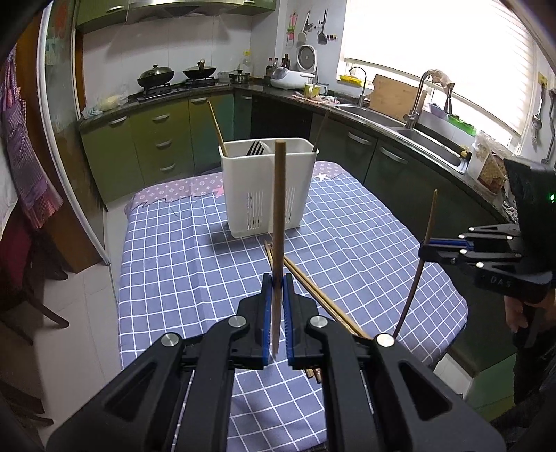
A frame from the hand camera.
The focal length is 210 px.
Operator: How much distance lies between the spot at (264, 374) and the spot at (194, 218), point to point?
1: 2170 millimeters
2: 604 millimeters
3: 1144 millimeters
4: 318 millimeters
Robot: 4: 318 millimeters
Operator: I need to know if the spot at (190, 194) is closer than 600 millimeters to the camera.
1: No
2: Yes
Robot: 2: Yes
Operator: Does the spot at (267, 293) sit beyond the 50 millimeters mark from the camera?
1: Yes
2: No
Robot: 1: Yes
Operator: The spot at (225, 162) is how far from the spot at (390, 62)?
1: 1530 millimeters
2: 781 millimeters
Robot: 1: 1530 millimeters
